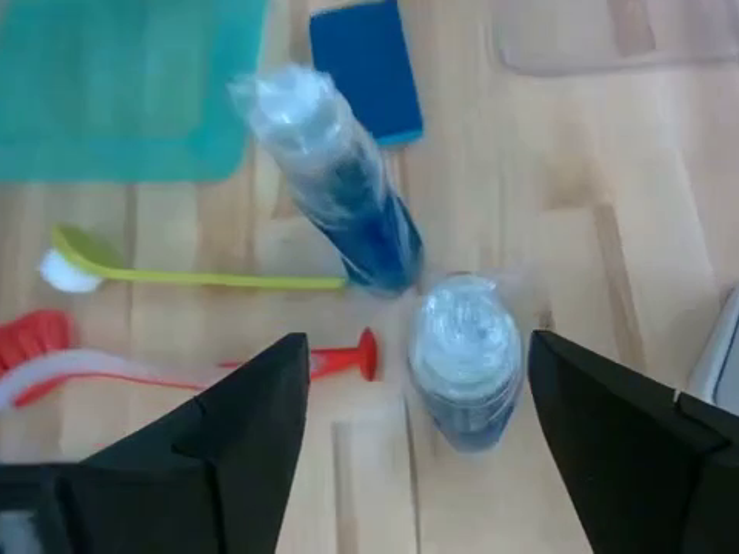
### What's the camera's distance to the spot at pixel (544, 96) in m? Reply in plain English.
Depth: 0.311 m.

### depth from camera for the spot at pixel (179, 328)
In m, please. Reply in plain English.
Approximately 0.323 m.

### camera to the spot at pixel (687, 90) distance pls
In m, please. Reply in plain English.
Depth: 0.294 m.

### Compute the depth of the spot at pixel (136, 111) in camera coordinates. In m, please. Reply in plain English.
0.368 m.

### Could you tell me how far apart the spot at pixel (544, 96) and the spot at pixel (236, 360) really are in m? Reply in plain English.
Just about 0.253 m.

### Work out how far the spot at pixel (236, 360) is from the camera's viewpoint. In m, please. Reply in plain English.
The spot at pixel (236, 360) sits about 0.310 m away.

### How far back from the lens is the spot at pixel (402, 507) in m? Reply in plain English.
Maybe 0.273 m.

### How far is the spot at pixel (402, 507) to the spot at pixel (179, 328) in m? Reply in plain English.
Looks like 0.174 m.

